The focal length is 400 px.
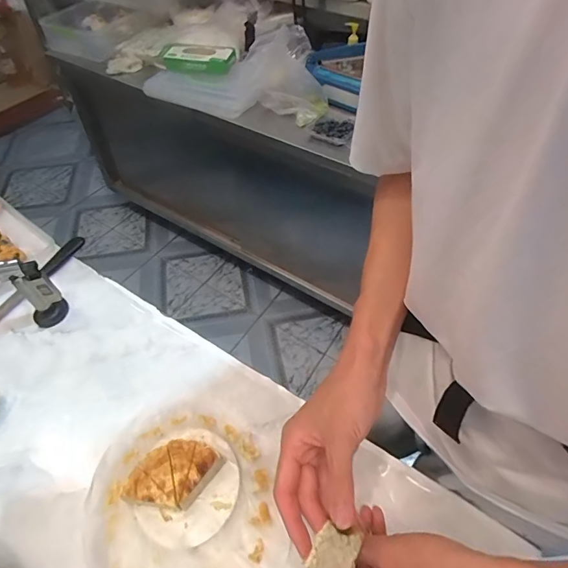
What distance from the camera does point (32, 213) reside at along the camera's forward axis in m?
1.803

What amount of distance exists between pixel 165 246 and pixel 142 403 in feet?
4.272

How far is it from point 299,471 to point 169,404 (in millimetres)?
296

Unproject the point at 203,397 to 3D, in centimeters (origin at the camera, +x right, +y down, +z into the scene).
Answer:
(-12.1, 16.7, 62.3)

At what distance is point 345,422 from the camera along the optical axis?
36.3 centimetres

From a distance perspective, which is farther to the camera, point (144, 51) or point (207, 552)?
point (144, 51)

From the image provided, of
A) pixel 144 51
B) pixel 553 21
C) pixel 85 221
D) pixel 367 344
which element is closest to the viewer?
pixel 553 21

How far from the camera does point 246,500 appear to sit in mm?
539

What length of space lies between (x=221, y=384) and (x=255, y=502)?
0.550 feet

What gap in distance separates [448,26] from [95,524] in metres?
0.620

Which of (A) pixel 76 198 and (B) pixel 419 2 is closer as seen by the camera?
(B) pixel 419 2

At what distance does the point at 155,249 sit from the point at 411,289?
1.591 meters

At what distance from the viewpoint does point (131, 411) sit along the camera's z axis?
0.612 m

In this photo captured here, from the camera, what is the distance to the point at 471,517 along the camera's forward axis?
21.26 inches

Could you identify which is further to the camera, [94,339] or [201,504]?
[94,339]

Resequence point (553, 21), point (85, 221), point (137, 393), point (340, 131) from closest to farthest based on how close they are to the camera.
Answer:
point (553, 21), point (137, 393), point (340, 131), point (85, 221)

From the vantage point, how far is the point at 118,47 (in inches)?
50.68

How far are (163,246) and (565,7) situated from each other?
1.791 m

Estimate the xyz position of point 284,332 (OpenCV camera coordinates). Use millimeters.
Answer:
(3, 184, 1598)

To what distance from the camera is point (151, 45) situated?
130.1 centimetres

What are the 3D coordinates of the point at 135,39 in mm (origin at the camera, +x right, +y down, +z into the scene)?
(-526, -864, 1327)

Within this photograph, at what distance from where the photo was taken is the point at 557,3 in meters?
0.168

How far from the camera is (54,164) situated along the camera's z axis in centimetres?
204.9
